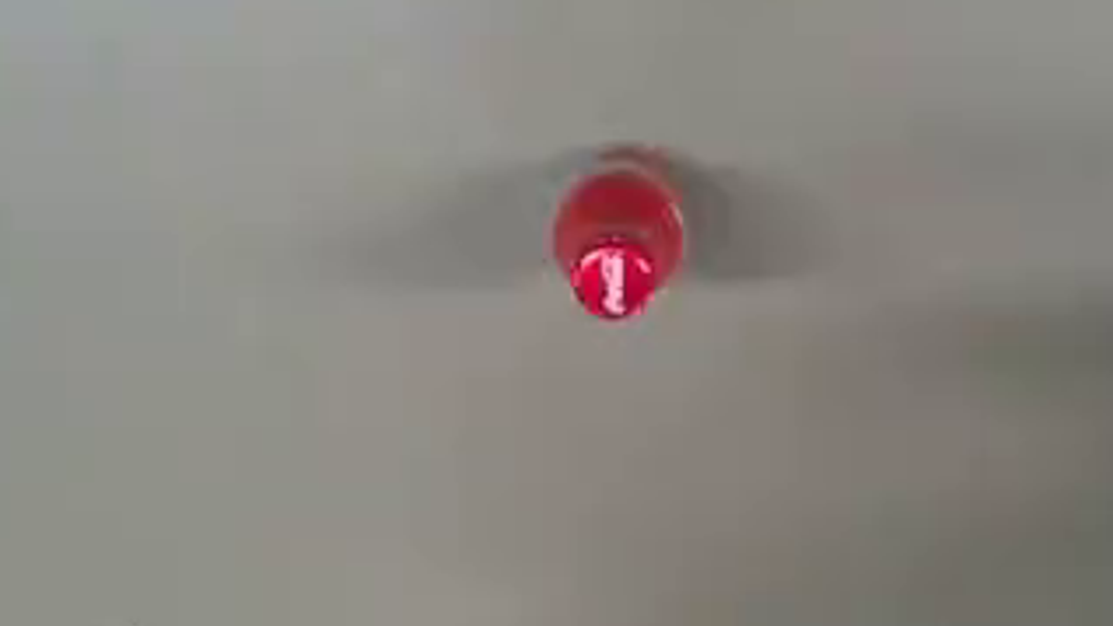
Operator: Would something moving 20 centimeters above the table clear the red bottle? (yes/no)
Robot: yes
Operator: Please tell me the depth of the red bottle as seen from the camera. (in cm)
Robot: 49.1
